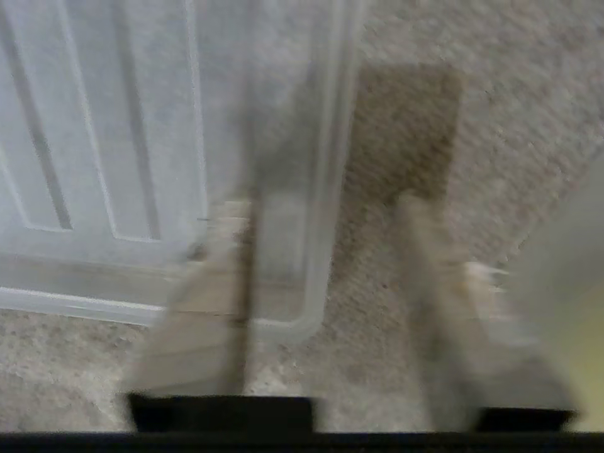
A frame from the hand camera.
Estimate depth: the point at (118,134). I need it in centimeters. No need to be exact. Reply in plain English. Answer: I'd say 13 cm.
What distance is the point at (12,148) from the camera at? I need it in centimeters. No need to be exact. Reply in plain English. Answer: It's 14 cm away.
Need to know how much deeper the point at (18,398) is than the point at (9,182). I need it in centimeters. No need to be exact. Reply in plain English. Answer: by 5 cm
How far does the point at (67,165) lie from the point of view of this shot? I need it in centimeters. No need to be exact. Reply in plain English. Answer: I'd say 14 cm.
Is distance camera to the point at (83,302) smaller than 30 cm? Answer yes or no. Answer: Yes.
